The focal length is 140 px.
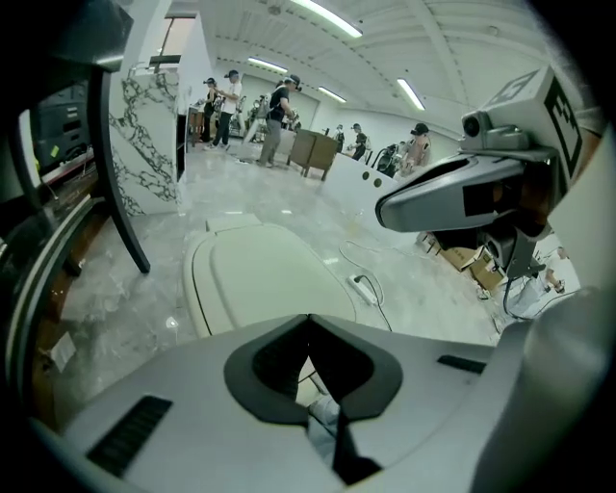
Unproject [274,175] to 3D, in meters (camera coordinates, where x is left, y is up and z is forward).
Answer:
(0.495, 0.989, 2.017)

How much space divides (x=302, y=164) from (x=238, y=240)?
251.3cm

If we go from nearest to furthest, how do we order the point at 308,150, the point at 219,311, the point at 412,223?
the point at 412,223
the point at 219,311
the point at 308,150

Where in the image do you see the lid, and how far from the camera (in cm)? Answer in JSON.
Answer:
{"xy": [255, 280], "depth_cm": 18.6}

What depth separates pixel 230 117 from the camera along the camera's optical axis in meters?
2.201

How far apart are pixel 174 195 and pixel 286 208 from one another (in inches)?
34.75

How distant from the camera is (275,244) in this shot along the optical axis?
0.253m

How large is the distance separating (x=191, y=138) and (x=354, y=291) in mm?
3905

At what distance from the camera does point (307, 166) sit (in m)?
2.392

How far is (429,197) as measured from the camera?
65mm

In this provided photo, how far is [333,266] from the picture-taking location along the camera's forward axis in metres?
0.920

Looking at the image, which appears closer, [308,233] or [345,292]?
[345,292]

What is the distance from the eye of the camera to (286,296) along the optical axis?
0.609 ft

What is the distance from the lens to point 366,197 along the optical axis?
172.5 cm

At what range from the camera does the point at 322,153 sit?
91.52 inches

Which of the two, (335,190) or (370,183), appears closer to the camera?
(370,183)

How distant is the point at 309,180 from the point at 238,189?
1.427 metres

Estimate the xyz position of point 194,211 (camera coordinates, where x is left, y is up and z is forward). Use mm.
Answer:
(779, 216, 847)
